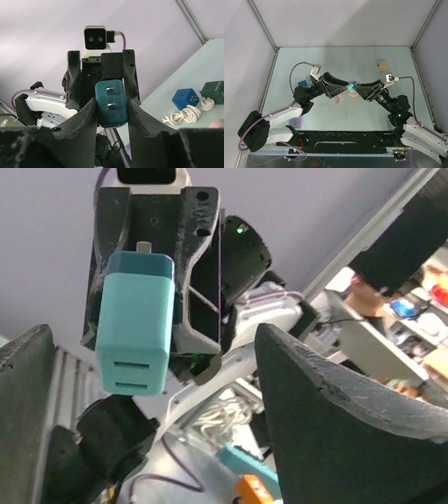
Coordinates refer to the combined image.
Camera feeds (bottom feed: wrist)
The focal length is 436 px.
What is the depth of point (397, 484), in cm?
6.0
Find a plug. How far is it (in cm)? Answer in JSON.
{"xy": [136, 321], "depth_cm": 15.7}
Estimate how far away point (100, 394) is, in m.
0.79
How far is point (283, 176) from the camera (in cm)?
77.1
